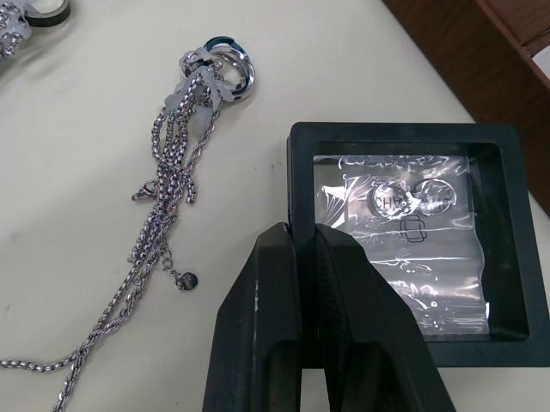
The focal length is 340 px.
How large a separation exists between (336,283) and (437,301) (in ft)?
0.161

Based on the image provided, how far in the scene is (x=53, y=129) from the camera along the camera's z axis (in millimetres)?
113

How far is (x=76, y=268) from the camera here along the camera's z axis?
10.4 centimetres

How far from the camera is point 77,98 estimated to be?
4.56 inches

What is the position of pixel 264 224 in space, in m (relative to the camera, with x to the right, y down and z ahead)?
(-0.003, 0.006, 0.111)

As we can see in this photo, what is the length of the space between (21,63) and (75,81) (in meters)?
0.019

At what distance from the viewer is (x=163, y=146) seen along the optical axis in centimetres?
11.5

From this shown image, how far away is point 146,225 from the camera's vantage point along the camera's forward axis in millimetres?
107

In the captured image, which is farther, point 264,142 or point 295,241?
point 264,142

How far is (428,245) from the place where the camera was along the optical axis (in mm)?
103

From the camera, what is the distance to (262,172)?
4.51 inches

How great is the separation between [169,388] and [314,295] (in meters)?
0.052

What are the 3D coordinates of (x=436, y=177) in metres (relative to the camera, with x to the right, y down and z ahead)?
(0.053, -0.009, 0.107)

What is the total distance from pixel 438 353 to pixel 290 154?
0.069 metres

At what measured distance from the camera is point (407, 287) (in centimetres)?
10.1

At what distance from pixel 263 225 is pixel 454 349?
64mm

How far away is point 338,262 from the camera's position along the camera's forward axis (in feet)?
0.240

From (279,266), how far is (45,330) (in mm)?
79

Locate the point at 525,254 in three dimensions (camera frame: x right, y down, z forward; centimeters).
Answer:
(7.0, 1.4, 9.1)
